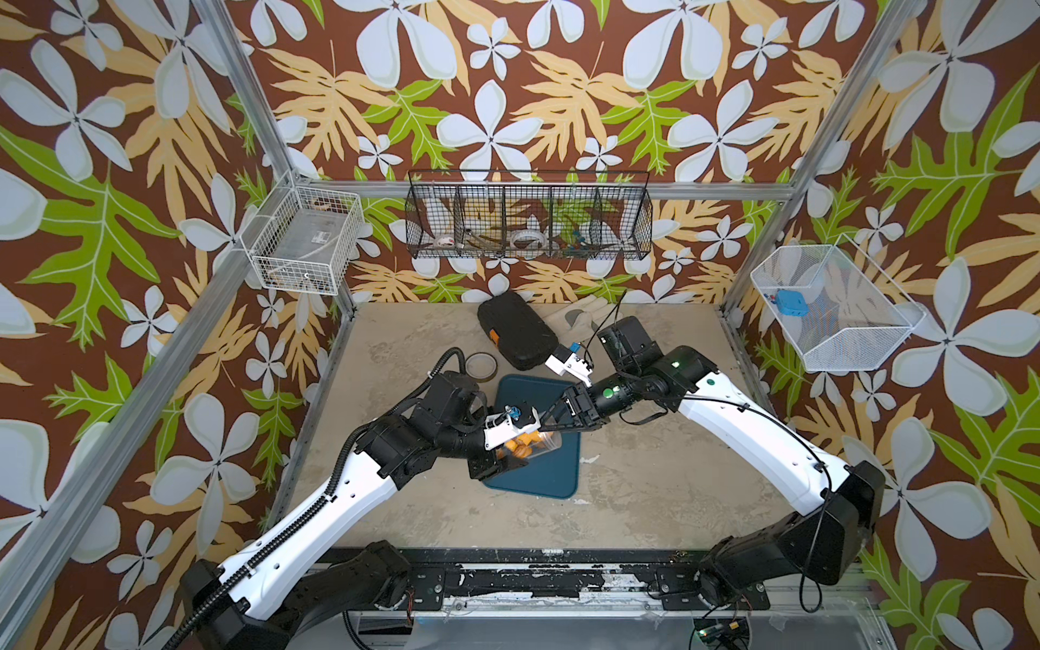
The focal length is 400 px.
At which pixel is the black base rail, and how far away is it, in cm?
(429, 579), 76.5 cm
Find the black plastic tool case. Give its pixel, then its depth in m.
(512, 325), 1.103 m
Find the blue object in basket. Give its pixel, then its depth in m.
(788, 302), 0.877 m
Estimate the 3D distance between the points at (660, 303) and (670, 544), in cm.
72.1
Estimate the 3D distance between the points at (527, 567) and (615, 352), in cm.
48.4
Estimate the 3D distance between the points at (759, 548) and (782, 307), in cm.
54.6
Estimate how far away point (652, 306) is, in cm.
124.9
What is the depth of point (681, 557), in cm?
81.4
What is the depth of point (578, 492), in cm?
87.8
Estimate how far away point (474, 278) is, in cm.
119.9
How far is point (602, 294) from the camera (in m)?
1.242
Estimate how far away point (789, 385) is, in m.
0.998
